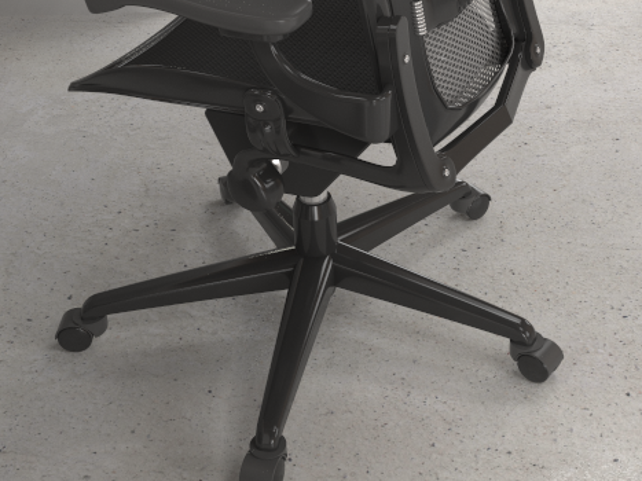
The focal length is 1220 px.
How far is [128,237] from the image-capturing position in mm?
2247

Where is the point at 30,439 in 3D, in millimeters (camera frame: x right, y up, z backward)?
(-410, -277, -1832)

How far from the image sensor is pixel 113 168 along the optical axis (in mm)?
2452

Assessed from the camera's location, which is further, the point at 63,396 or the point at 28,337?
the point at 28,337

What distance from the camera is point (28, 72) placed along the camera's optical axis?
9.29 feet

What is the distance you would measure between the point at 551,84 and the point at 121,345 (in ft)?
3.86

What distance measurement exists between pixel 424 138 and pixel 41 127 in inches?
52.3

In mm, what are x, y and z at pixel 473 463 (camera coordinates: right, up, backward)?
(214, -307, -1735)

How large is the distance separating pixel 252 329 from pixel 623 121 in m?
0.98

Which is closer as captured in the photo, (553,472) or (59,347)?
(553,472)

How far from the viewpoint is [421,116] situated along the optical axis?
149cm

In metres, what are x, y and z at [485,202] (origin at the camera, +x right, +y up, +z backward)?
(0.30, 0.07, -2.22)

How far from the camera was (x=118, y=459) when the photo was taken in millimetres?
1788

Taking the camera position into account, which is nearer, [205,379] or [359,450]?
[359,450]

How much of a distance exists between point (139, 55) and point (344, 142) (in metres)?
0.37

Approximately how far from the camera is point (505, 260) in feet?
6.97

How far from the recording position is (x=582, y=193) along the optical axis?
2291mm

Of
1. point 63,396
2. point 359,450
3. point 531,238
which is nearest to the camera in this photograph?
point 359,450

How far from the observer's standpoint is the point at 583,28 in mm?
2906

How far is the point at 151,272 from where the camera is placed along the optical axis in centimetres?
215

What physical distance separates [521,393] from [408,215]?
0.39 meters

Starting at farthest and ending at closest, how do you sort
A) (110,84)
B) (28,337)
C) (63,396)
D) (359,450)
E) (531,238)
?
(531,238) → (28,337) → (63,396) → (359,450) → (110,84)

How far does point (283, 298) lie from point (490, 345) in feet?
1.18
